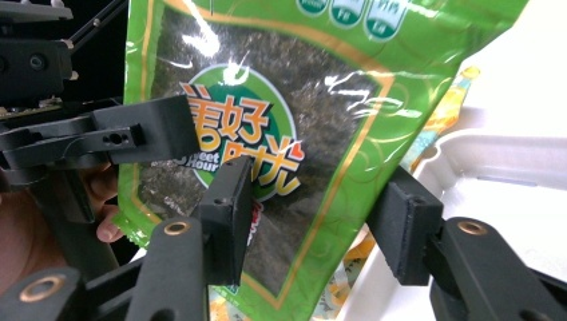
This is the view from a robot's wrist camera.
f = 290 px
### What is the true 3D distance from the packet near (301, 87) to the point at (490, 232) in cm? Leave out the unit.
7.1

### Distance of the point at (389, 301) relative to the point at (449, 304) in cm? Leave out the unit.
16.5

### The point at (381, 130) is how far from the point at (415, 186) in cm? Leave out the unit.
2.5

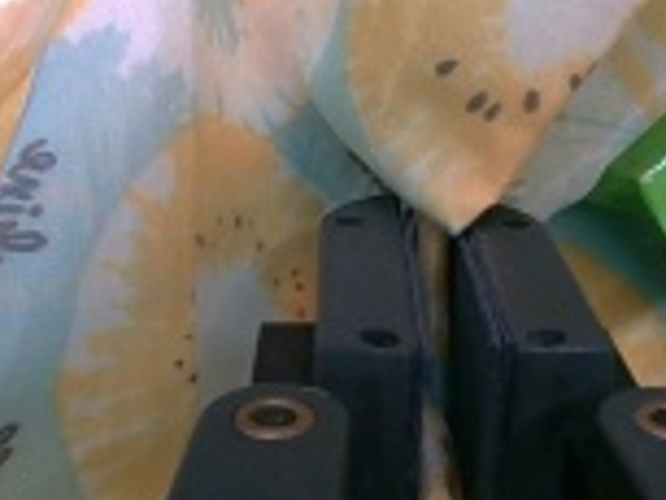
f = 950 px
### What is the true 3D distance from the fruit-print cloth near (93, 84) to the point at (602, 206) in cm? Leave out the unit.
5.4

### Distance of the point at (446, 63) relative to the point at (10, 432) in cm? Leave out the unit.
4.7

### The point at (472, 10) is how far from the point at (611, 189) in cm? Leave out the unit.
2.8

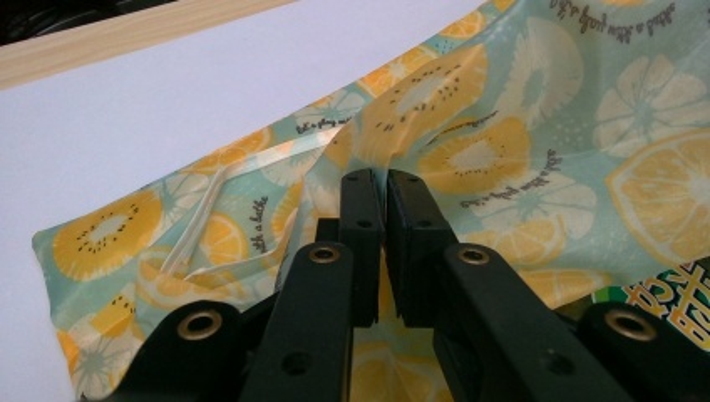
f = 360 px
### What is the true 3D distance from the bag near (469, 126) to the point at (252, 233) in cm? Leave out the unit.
9.5

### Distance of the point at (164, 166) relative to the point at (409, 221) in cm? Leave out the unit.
15.4

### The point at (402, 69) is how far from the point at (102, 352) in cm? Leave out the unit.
19.2

